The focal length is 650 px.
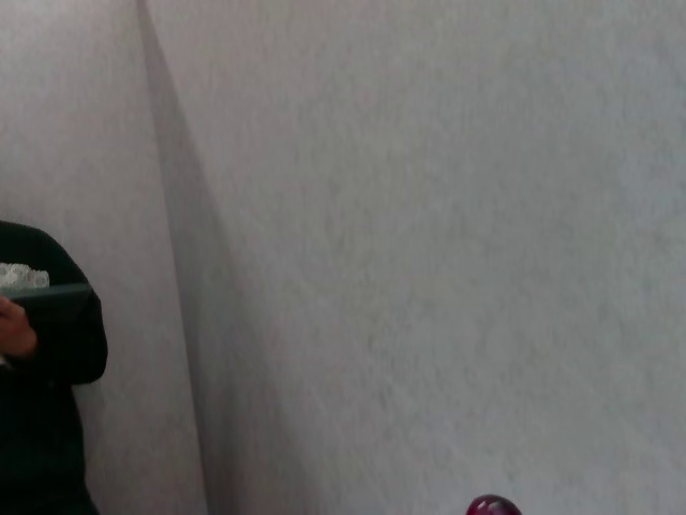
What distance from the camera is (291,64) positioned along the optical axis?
105.2cm

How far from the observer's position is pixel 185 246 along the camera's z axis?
153.0cm

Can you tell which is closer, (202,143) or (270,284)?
(270,284)

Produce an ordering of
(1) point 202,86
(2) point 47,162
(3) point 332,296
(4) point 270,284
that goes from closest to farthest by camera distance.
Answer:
1. (3) point 332,296
2. (4) point 270,284
3. (1) point 202,86
4. (2) point 47,162

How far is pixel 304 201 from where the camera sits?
41.57 inches

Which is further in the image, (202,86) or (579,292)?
(202,86)

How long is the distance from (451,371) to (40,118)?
1210mm

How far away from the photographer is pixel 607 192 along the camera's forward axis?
613mm

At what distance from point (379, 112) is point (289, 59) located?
25.7cm

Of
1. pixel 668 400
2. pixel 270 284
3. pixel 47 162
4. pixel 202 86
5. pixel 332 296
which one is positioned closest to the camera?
pixel 668 400

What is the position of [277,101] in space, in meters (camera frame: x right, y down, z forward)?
(-0.123, -0.266, 1.099)

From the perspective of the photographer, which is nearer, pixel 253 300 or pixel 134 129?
pixel 253 300

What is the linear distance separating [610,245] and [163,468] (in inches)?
50.68

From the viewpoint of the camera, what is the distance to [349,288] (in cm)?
97.6

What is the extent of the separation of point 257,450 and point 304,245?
0.50 meters

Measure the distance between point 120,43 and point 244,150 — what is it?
627mm

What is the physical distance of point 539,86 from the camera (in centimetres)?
66.1

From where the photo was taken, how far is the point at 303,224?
1.07 metres

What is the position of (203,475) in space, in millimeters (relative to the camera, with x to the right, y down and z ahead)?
(-361, 533, 1607)

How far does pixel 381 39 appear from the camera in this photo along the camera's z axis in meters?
0.86

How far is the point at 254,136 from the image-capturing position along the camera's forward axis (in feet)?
3.88

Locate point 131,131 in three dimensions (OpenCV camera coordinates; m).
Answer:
(-0.539, -0.315, 1.611)

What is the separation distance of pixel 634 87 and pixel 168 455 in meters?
1.36
